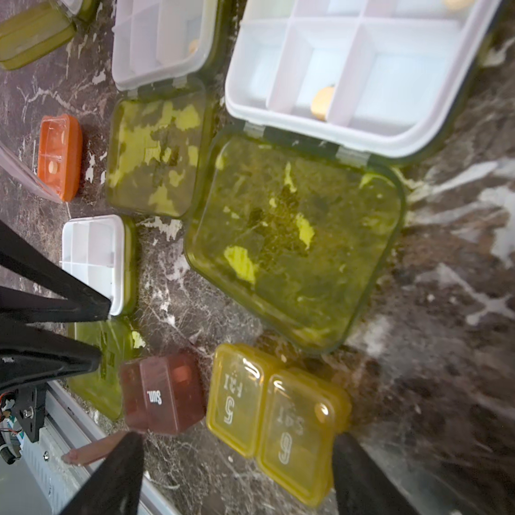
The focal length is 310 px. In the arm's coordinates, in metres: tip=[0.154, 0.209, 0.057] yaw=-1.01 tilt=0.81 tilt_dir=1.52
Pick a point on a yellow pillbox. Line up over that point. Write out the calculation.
Yellow pillbox: pixel (275, 419)
Where the gripper would land: (284, 415)
Error right in the image ~ -0.003 m
Error up in the image ~ -0.003 m
Image right, in the arm's axes = (cos(yaw), sin(yaw)) = (cos(-1.01), sin(-1.01)) = (0.532, -0.847)
Image up, in the arm's axes = (-sin(yaw), cos(yaw)) = (0.847, 0.532)
Move = error right * image right + error up * image up = -0.003 * (0.532, -0.847) + (-0.003) * (0.847, 0.532) = (-0.004, 0.001) m
Target = tip + move = (0.154, 0.209) + (-0.004, 0.001) = (0.150, 0.210) m
Distance to move = sqrt((-0.004)**2 + 0.001**2) = 0.004 m
Lined up to begin with (within 0.02 m)? 0.004 < 0.02, so yes
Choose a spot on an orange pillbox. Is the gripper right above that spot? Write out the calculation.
Orange pillbox: pixel (58, 156)
Where the gripper would land: (284, 415)
Error right in the image ~ -0.235 m
Error up in the image ~ 0.141 m
Image right, in the arm's axes = (cos(yaw), sin(yaw)) = (cos(-1.01), sin(-1.01)) = (0.532, -0.847)
Image up, in the arm's axes = (-sin(yaw), cos(yaw)) = (0.847, 0.532)
Move = error right * image right + error up * image up = -0.235 * (0.532, -0.847) + 0.141 * (0.847, 0.532) = (-0.006, 0.274) m
Target = tip + move = (0.154, 0.209) + (-0.006, 0.274) = (0.148, 0.483) m
Distance to move = sqrt((-0.006)**2 + 0.274**2) = 0.274 m
Lined up (within 0.02 m)? 0.274 >= 0.02, so no
